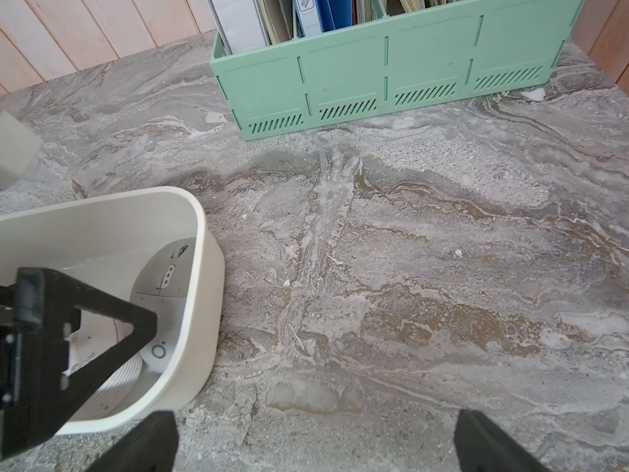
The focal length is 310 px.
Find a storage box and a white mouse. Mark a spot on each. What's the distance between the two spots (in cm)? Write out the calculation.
Storage box: at (481, 44), depth ≈ 28.4 cm
White mouse: at (159, 292), depth ≈ 23.8 cm
Difference across the image ≈ 34.2 cm
Depth difference = 28.4 − 23.8 = 4.6 cm
Straight-line distance = √(difference across the image² + depth difference²) = √(34.2² + 4.6²) = 34.5 cm
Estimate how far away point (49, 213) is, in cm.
27.0
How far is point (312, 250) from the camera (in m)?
0.278
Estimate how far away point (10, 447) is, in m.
0.125
